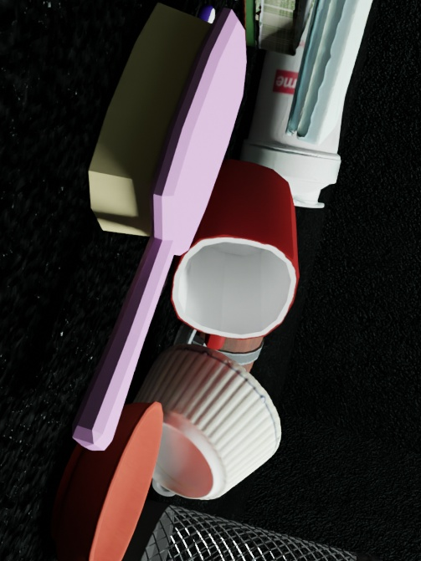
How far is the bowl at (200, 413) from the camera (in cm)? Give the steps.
Edge pixels: (203, 346), (203, 500)
Physical span across the view ≈ 11.4 cm
Apparent span = 500 - 346 = 154 px
Focal length ≈ 770 px
Depth = focal length * physical span / apparent span = 770 * 11.4 / 154 = 57.0 cm
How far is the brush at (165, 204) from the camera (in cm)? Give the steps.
Edge pixels: (224, 9), (80, 446)
Physical span across the view ≈ 23.0 cm
Apparent span = sqrt((224 - 80)^2 + (446 - 9)^2) = 460 px
Depth = focal length * physical span / apparent span = 770 * 23.0 / 460 = 38.5 cm
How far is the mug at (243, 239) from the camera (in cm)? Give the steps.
Edge pixels: (234, 160), (234, 339)
Physical span across the view ≈ 12.6 cm
Apparent span = 339 - 160 = 179 px
Depth = focal length * physical span / apparent span = 770 * 12.6 / 179 = 54.2 cm
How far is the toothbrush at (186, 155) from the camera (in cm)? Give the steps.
Edge pixels: (228, 18), (162, 254)
Physical span across the view ≈ 15.2 cm
Apparent span = sqrt((228 - 162)^2 + (254 - 18)^2) = 245 px
Depth = focal length * physical span / apparent span = 770 * 15.2 / 245 = 47.8 cm
